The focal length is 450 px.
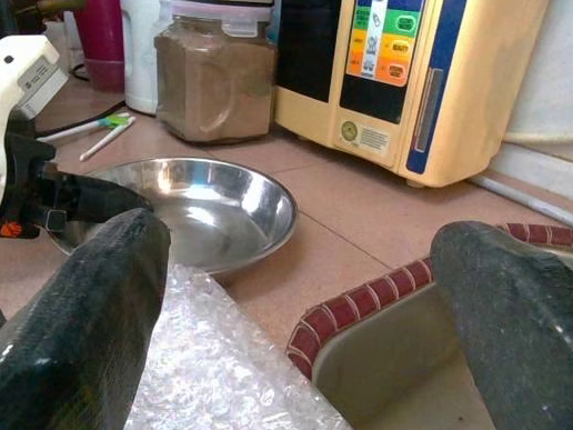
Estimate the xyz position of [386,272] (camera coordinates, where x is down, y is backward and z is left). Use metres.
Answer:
(0.040, -0.311, -0.070)

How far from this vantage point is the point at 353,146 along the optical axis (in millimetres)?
437

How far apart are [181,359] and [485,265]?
0.406 ft

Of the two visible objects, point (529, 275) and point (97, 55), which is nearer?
point (529, 275)

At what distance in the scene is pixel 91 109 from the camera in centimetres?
56.7

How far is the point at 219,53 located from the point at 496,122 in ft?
0.905

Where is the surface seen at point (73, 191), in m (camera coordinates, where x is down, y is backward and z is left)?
(-0.014, -0.260, 0.129)

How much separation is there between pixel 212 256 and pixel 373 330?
117mm

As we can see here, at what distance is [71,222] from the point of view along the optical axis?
26.6 centimetres

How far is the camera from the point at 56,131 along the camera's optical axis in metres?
0.463

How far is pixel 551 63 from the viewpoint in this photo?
446mm

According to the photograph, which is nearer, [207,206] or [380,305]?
[380,305]

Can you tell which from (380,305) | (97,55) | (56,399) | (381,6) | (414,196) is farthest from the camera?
(97,55)

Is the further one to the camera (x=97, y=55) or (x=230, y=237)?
(x=97, y=55)

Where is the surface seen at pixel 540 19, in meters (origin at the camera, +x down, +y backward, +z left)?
(-0.177, -0.406, -0.229)

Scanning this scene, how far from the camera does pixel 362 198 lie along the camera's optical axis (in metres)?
0.410

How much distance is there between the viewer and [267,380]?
0.523 ft

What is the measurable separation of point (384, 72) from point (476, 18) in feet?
0.276

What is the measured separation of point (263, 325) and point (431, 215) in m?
0.214

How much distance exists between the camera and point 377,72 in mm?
399

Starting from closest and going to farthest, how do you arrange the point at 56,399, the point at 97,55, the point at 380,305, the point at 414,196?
the point at 56,399, the point at 380,305, the point at 414,196, the point at 97,55

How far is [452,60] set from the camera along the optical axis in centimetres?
35.2
